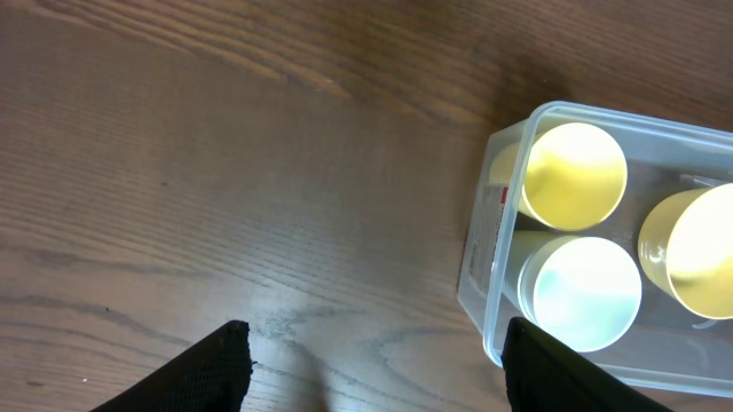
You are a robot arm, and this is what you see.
[request] how far in front of the tool tip is the container @ (670, 355), along the approach
[reply] Along the gripper's pointing direction, the container @ (670, 355) lies ahead of the fingertips by 20.2 cm.
[request] how far in front of the tool tip is the yellow cup @ (685, 236), along the approach
[reply] Along the gripper's pointing direction, the yellow cup @ (685, 236) lies ahead of the fingertips by 20.7 cm.
[request] need to line the fingers up with the yellow cup @ (685, 236), which way, left or right?
[reply] With respect to the fingers, the yellow cup @ (685, 236) is located on the right.
